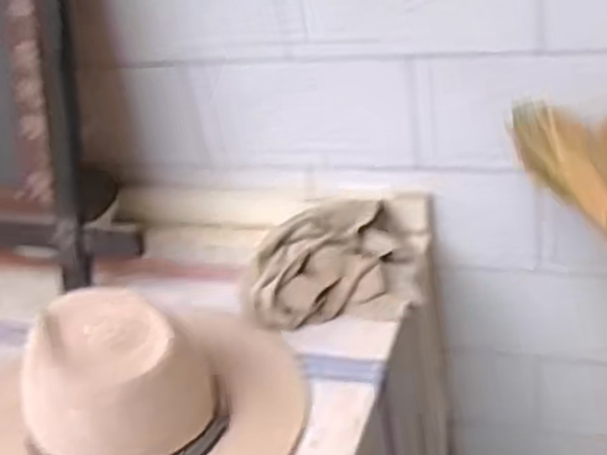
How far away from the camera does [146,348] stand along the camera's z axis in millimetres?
688

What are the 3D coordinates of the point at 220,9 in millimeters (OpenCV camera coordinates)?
(-93, -245, 922)

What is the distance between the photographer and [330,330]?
821 millimetres

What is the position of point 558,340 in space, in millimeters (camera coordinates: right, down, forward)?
(328, 147, 1005)

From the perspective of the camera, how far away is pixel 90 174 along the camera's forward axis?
39.29 inches

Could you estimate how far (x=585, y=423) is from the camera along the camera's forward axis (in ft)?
3.42

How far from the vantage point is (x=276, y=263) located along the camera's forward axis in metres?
0.86

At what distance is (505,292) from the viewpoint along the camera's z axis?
3.257 feet

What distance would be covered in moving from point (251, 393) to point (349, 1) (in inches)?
16.64

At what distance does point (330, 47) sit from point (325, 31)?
0.061ft

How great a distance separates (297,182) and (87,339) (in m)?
0.38

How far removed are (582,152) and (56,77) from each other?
1.774ft

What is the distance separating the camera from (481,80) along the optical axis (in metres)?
0.85

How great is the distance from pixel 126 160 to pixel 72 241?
149 millimetres

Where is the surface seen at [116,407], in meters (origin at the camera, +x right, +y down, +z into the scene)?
(-0.156, 0.152, 0.668)

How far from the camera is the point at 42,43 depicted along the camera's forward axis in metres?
0.86

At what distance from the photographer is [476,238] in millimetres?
950
